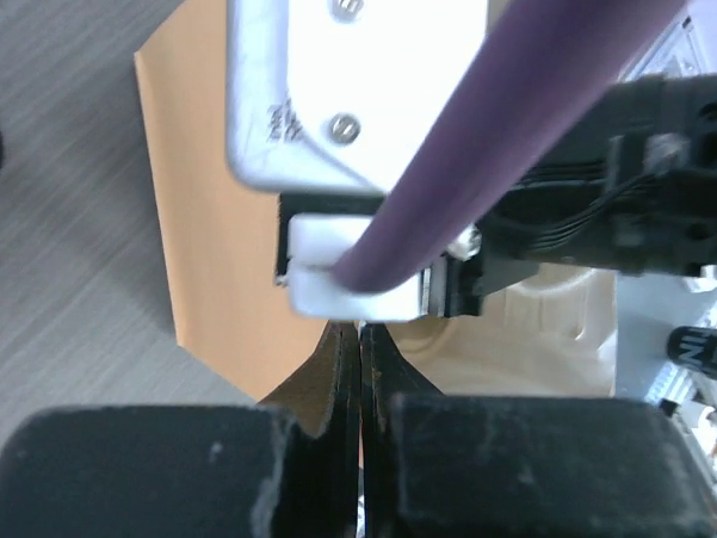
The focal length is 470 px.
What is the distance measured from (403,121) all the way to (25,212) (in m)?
0.331

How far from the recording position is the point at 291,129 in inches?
3.07

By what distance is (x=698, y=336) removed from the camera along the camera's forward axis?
71.5cm

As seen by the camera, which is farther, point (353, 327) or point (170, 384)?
point (170, 384)

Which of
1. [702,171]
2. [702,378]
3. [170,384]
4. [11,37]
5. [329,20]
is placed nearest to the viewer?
[329,20]

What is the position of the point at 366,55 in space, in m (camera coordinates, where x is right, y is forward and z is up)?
(0.001, 0.078, 0.036)

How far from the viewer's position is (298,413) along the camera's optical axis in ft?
0.241

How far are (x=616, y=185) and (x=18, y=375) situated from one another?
37.8cm

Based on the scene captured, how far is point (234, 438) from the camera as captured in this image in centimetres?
3.3

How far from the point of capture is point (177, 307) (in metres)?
0.364

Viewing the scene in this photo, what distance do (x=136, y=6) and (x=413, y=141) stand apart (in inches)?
13.57

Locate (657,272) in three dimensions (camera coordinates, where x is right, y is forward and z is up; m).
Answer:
(0.086, 0.132, -0.001)

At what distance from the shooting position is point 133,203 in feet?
1.140

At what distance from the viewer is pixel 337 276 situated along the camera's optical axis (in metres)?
0.079

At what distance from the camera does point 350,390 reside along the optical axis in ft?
0.283

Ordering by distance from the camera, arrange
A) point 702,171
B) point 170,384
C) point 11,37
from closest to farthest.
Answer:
point 702,171, point 11,37, point 170,384

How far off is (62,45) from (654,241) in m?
0.367

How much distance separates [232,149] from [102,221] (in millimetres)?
308

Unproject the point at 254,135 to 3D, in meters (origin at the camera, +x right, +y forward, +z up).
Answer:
(-0.017, 0.077, 0.022)

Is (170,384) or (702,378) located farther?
(702,378)

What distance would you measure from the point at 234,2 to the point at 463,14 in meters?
0.038

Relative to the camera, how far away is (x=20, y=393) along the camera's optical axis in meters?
0.328

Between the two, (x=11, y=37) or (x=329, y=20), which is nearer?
(x=329, y=20)
